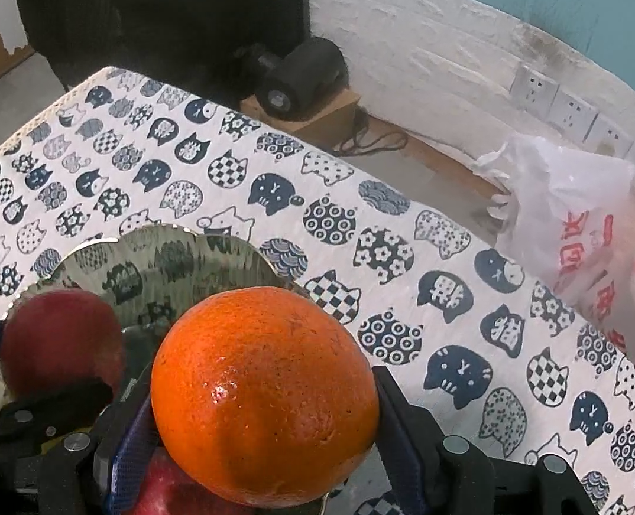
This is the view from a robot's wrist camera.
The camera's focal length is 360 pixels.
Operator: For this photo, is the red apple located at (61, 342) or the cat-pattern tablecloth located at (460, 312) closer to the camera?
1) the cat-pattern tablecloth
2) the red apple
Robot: 2) the red apple
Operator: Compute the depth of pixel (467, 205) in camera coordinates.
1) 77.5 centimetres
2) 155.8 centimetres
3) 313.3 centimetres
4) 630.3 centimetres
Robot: 1) 77.5 centimetres
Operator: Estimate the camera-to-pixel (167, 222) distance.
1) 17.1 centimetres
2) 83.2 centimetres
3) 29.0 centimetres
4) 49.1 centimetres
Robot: 3) 29.0 centimetres
